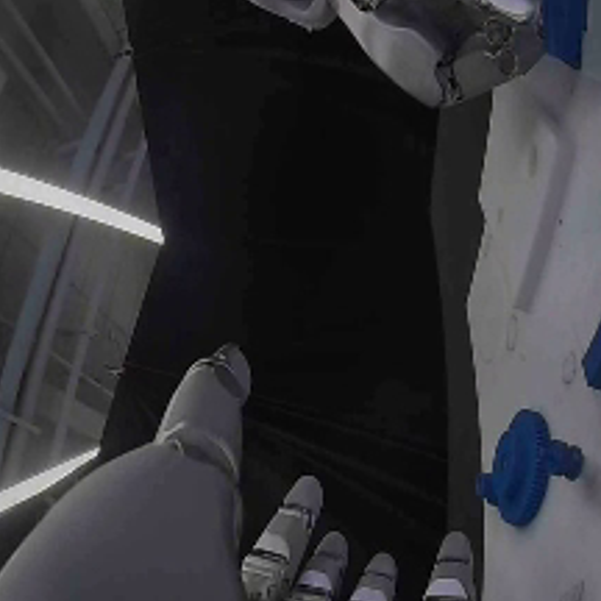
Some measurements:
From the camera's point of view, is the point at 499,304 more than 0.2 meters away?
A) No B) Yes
B
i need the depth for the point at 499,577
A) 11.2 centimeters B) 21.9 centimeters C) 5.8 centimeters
B
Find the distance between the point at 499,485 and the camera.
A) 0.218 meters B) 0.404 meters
A
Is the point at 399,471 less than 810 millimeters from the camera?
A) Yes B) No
B
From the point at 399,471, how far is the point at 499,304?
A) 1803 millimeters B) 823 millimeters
B
